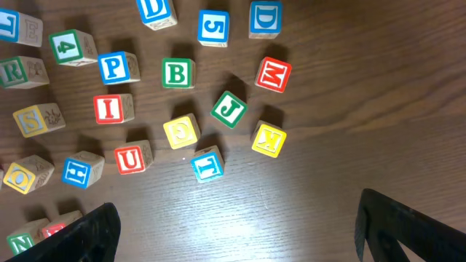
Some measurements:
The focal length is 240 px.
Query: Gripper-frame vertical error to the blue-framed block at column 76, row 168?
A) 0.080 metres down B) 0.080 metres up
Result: A
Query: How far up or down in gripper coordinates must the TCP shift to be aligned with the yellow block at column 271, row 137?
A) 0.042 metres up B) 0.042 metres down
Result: B
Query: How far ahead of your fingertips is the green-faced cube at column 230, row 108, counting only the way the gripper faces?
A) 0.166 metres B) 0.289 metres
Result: A
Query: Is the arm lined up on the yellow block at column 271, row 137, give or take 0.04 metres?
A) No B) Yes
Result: A
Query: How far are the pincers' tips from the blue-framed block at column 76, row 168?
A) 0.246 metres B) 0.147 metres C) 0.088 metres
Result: A
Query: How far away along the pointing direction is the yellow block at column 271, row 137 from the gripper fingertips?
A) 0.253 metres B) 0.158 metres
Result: B
